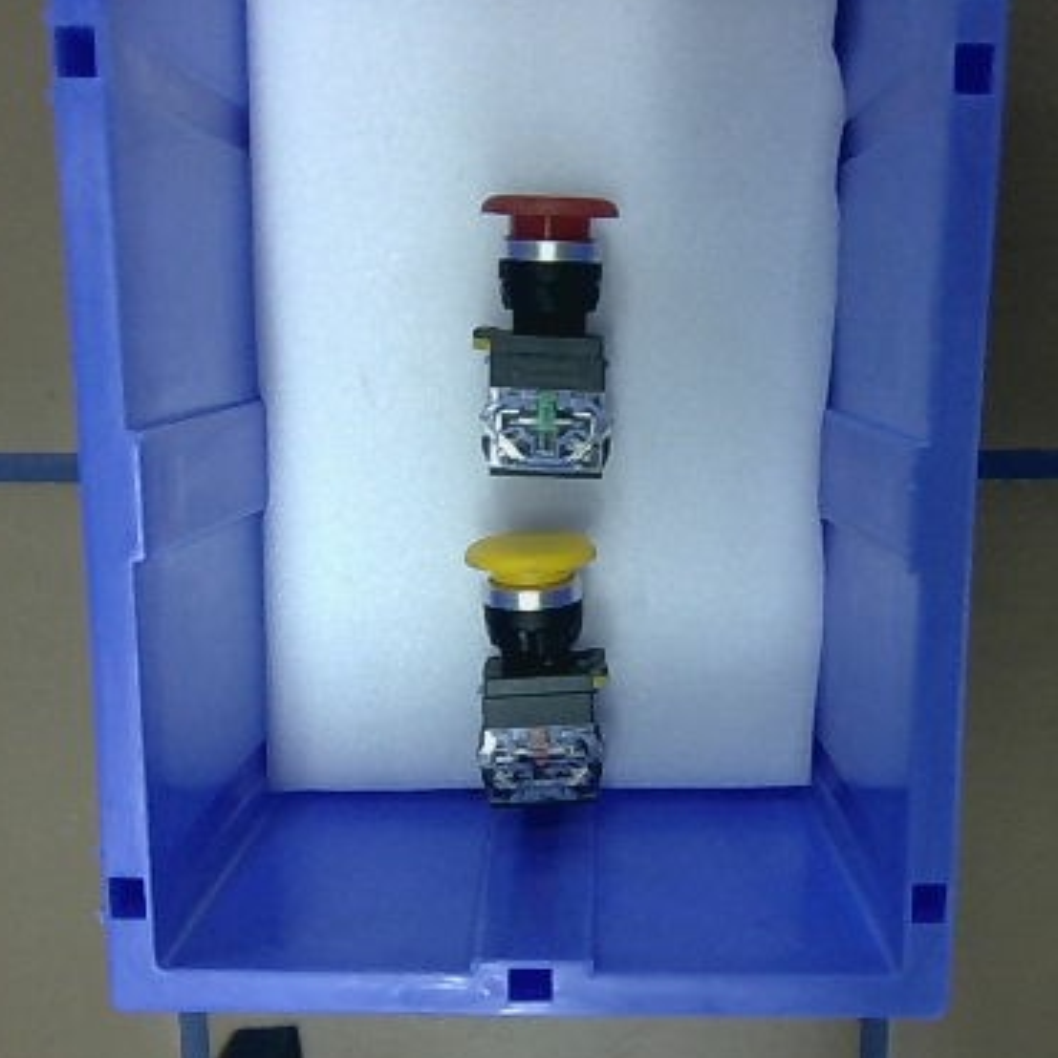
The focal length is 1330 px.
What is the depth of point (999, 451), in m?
0.435
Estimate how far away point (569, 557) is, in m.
0.382
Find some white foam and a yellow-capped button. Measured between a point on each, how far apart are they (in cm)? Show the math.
White foam: at (442, 70), depth ≈ 38.3 cm
Yellow-capped button: at (520, 557), depth ≈ 38.0 cm
Gap in the image plane ≈ 14.2 cm
Depth gap = 38.3 - 38.0 = 0.3 cm
Total distance = sqrt(gap in the image plane^2 + depth gap^2) = sqrt(14.2^2 + 0.3^2) = 14.2 cm
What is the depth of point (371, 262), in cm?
39.1
